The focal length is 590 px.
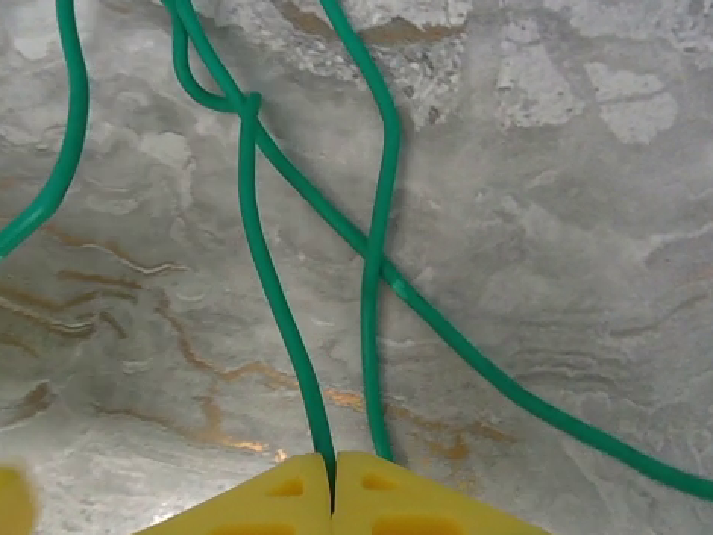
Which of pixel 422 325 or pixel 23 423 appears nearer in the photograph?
pixel 422 325

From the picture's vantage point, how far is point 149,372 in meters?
0.130

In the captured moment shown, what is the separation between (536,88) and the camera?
10.8 cm

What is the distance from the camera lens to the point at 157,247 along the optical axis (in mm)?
128

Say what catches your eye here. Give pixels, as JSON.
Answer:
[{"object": "green strand", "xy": [278, 306]}]

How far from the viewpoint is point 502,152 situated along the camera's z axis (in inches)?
4.32

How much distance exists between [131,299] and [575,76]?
10.1 centimetres

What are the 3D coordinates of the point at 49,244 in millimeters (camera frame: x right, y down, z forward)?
(-72, -5, 135)

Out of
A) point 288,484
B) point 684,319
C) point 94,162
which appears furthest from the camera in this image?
point 94,162

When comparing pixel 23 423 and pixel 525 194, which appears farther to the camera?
pixel 23 423

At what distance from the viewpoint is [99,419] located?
13.4 centimetres

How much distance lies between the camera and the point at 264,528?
2.80 inches

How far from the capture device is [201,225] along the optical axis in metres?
0.125

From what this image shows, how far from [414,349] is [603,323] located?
3.4 cm

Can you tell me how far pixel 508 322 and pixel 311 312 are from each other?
3.8 centimetres

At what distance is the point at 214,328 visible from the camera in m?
0.125

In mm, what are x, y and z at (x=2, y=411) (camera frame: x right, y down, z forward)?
(-87, 35, 140)

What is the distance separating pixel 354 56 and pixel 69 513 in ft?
0.402
